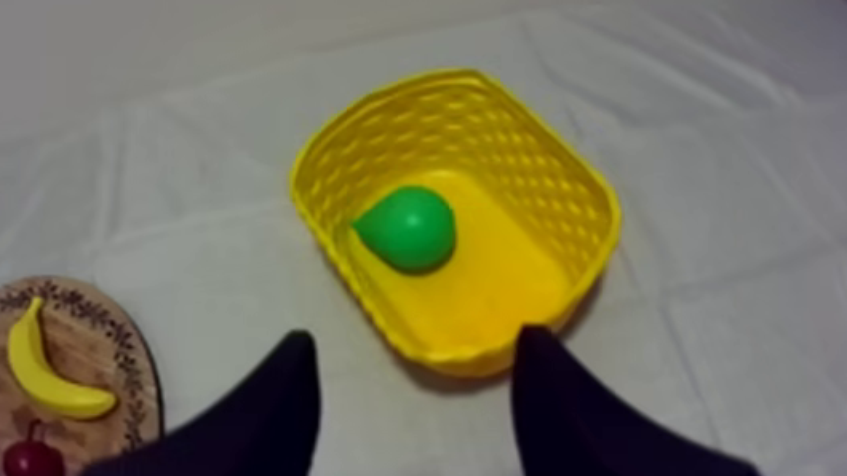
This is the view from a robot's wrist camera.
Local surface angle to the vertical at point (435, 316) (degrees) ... 89
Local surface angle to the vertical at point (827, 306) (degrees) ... 90
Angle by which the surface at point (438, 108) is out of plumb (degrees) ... 11
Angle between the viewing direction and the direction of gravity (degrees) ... 31
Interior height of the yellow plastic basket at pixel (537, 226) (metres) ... 0.100
